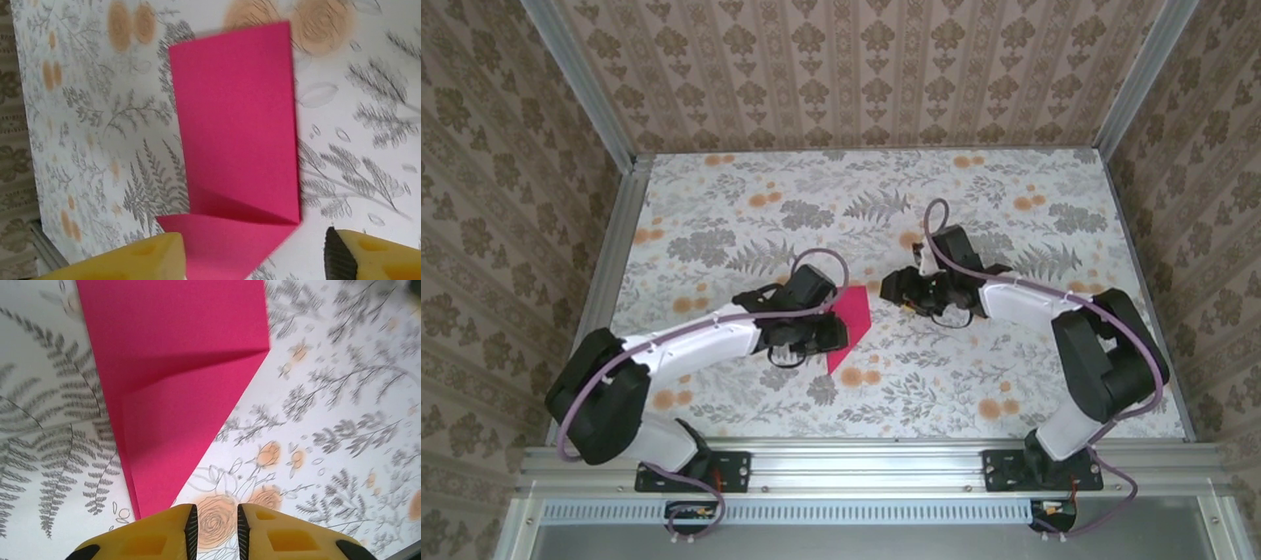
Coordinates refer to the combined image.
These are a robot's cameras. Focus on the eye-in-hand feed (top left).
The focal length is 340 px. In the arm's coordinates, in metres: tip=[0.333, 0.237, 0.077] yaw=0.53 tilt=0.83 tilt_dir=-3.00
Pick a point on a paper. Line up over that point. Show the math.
Paper: at (232, 125)
Spot straight below the gripper: (370, 185)
Gap right in the image: about -0.081 m
Gap up in the image: about 0.016 m
Image right, in the arm's axes = (cos(yaw), sin(yaw)) = (cos(0.53), sin(0.53)) = (0.863, 0.506)
Image up, in the arm's axes = (-sin(yaw), cos(yaw)) = (-0.506, 0.863)
Move = gap right * image right + gap up * image up = -0.081 * (0.863, 0.506) + 0.016 * (-0.506, 0.863) = (-0.078, -0.027) m
Target = tip + move = (0.333, 0.237) + (-0.078, -0.027) = (0.255, 0.210) m
Length of the move = sqrt((-0.078)^2 + (-0.027)^2) = 0.083 m
Lined up before the move (within 0.02 m)? 0.083 >= 0.02, so no
